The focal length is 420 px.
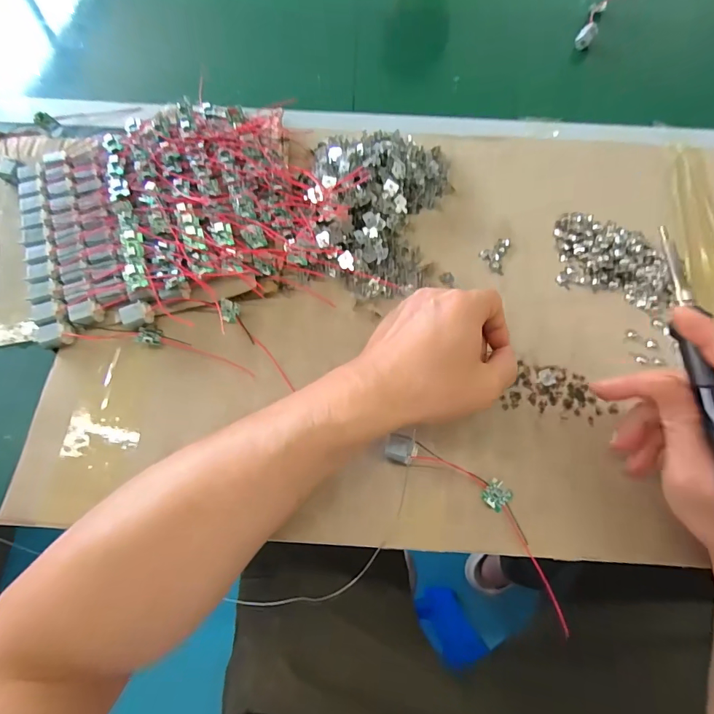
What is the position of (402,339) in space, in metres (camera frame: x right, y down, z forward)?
(0.029, -0.011, 0.270)

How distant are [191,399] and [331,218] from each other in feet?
0.642

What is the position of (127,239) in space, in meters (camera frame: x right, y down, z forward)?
(-0.196, -0.101, 0.360)

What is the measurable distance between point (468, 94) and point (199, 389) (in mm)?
1228

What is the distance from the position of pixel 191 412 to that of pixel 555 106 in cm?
129.7

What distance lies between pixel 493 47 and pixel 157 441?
128.9 cm

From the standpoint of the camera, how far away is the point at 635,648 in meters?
0.422

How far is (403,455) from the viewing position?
1.026 feet

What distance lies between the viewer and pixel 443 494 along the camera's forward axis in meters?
0.310

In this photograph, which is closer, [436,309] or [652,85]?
[436,309]

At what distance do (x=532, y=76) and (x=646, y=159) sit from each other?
0.899 m

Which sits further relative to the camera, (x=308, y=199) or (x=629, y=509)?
(x=308, y=199)

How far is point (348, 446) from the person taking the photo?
256mm

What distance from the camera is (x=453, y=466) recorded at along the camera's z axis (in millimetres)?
313

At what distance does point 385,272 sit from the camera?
1.244ft

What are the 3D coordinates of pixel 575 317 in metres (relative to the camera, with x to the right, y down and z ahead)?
(0.192, -0.035, 0.369)

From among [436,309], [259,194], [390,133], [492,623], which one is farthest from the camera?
[492,623]

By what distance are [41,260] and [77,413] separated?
0.141 metres

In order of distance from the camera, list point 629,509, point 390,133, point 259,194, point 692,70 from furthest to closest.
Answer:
point 692,70
point 390,133
point 259,194
point 629,509

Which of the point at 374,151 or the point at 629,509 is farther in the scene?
the point at 374,151

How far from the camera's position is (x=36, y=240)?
36.8cm

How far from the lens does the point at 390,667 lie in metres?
0.388

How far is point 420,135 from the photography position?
438mm
